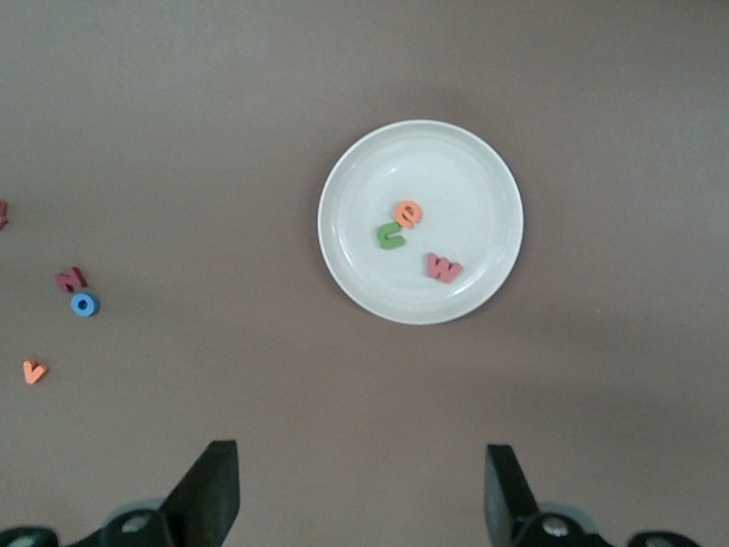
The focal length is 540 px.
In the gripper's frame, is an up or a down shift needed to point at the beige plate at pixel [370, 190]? up
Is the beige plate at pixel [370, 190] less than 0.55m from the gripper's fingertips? yes
